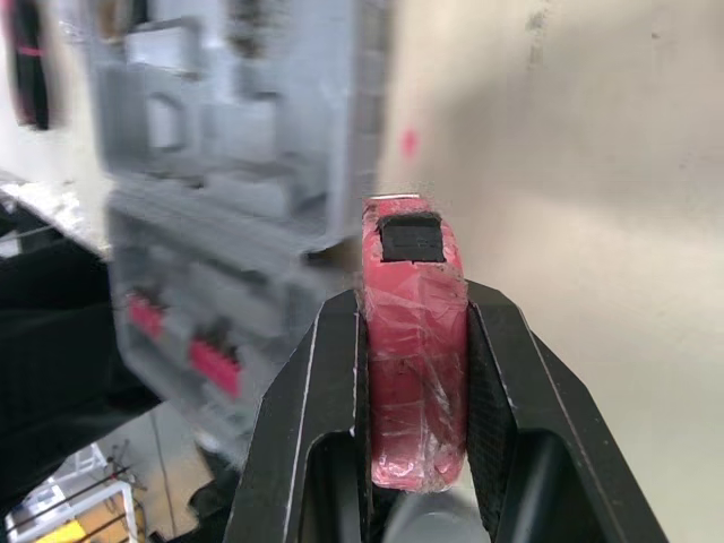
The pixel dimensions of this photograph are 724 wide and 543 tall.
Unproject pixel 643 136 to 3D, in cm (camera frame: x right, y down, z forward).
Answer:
(7.0, -3.4, 10.9)

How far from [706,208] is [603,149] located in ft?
0.09

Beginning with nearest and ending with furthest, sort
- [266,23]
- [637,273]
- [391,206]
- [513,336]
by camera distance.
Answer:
[513,336] → [391,206] → [637,273] → [266,23]

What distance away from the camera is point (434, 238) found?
0.257 ft

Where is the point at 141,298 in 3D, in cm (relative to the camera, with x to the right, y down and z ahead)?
(-13.9, 1.7, 27.8)

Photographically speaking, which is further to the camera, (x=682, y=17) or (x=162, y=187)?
(x=162, y=187)

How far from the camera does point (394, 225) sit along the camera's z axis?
8.1 cm

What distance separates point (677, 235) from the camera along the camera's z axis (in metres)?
0.11

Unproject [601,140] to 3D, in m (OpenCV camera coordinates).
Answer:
(0.063, -0.034, 0.115)

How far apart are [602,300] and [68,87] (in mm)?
401

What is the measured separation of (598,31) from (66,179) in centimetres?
43.6

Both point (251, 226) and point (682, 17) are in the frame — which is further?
point (251, 226)

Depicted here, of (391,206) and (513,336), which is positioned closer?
(513,336)

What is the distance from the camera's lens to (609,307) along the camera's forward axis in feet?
0.40

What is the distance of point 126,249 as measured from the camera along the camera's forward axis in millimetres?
274

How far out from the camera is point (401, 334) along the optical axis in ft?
0.23

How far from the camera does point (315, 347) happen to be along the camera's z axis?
0.228 feet

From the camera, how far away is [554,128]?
0.400 feet

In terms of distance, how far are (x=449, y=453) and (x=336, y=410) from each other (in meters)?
0.03

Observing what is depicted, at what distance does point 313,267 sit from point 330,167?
0.04 m

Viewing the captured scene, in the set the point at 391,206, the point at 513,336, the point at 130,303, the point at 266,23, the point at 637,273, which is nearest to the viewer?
the point at 513,336

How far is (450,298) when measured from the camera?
0.07 metres

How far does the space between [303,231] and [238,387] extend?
0.10 m
